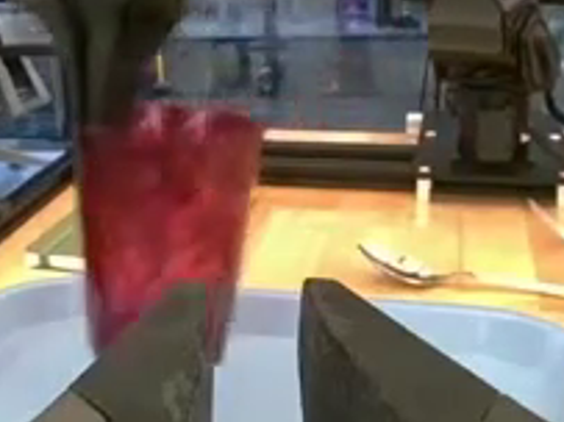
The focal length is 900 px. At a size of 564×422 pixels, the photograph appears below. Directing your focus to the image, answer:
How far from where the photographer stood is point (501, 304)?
1.890 ft

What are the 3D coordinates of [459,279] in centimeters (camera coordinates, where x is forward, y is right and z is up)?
(60.4, 11.2, -4.3)

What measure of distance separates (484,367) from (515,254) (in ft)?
0.545

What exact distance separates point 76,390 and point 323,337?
28 mm

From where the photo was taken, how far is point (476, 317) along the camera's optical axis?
50.5 centimetres

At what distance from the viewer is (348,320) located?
0.095 m

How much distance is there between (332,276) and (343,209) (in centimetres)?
12.3

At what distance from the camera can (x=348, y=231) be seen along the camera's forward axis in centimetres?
68.4

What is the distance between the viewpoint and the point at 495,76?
753 millimetres

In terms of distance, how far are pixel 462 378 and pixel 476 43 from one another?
2.108 ft

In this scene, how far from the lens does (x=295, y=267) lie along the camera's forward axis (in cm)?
62.5

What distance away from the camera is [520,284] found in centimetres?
59.6

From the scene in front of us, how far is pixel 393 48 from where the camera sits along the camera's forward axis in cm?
347.3

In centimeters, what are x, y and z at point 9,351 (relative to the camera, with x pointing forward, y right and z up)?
(50.0, -15.5, -8.0)

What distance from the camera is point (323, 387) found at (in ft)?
0.307

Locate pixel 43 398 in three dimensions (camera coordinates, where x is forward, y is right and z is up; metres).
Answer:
(0.460, -0.125, -0.097)
